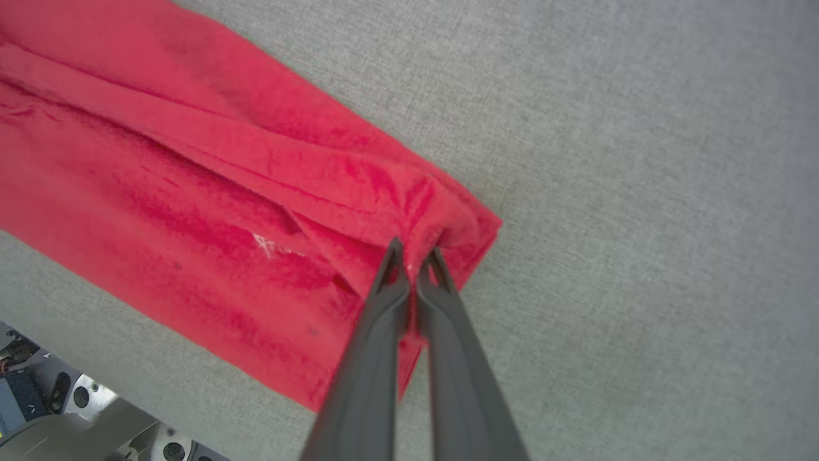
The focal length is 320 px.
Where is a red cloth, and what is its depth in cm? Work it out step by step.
Pixel: (203, 186)
Endpoints: (134, 306), (281, 64)
Span in pixels = √((281 − 134)² + (306 − 64)²) = 283 px
Physical span ≈ 14.1 cm
Depth = focal length × physical span / span in pixels = 320 × 14.1 / 283 = 15.9 cm
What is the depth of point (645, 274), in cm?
14.3
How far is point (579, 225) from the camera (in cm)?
14.4
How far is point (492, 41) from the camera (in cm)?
14.4
